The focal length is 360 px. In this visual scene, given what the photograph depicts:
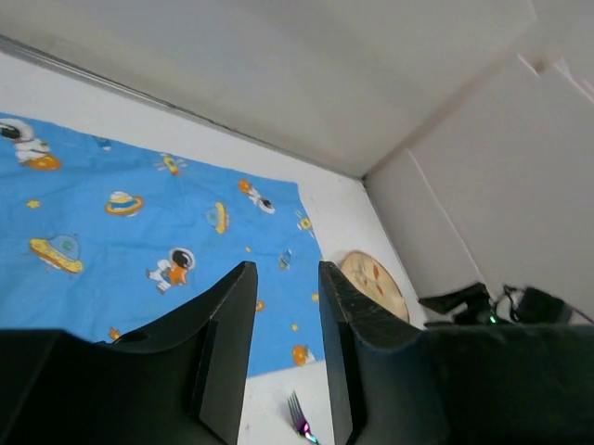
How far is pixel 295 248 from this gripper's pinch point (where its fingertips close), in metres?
0.51

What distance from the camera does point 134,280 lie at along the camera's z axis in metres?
0.42

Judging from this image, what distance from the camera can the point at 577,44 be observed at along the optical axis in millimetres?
794

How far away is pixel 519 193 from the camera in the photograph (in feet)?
2.61

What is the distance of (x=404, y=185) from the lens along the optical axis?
101.0 centimetres

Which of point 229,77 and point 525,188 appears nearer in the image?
point 229,77

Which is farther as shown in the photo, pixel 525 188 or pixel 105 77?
pixel 525 188

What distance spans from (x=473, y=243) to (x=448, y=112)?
349 mm

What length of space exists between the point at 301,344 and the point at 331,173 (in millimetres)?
514

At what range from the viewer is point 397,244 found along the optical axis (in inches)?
39.08

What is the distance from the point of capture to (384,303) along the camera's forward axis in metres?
0.75

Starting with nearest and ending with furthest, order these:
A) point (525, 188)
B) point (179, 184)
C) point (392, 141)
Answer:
point (179, 184) → point (525, 188) → point (392, 141)

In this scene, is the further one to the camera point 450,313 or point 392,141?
point 392,141

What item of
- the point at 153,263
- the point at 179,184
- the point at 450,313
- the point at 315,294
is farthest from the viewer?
the point at 450,313

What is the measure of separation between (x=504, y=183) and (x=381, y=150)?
32.6 cm

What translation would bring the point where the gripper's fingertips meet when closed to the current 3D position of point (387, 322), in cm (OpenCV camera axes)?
(2.6, 0.5, -6.7)

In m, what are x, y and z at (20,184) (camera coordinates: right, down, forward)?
(-0.306, -0.047, 0.394)

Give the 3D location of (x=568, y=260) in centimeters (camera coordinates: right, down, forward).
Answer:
(53.6, 6.6, 71.6)

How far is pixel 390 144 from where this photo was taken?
1003 millimetres

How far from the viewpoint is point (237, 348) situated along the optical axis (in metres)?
0.11

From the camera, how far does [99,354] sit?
4.1 centimetres

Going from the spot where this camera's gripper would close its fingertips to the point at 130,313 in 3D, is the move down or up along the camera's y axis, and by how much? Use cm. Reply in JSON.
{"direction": "down", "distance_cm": 7.8}

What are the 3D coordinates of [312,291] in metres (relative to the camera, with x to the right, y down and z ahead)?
(0.022, 0.110, 0.627)

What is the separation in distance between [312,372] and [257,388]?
104mm

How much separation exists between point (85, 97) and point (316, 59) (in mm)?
402

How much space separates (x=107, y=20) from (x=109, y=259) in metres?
0.35

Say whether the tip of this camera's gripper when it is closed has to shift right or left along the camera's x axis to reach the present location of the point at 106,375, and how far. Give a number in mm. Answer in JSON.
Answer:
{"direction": "left", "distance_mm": 18}
